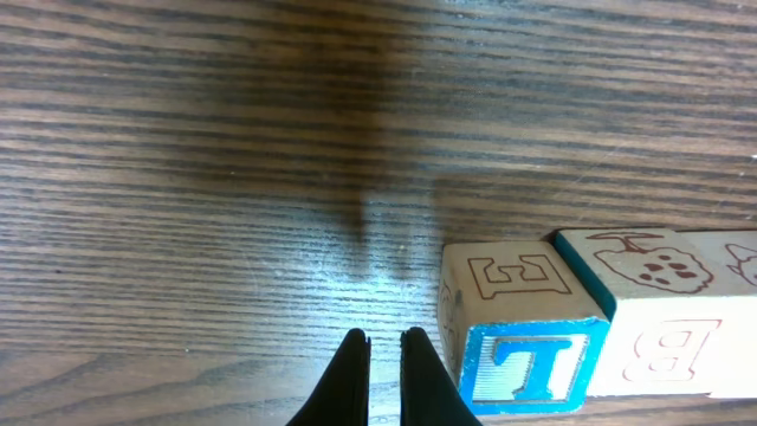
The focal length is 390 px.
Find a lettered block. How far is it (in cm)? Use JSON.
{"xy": [671, 303], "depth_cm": 7.8}
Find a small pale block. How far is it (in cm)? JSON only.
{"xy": [726, 247], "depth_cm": 9.5}
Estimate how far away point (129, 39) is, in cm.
7.9
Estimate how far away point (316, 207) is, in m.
0.098
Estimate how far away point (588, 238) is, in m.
0.097
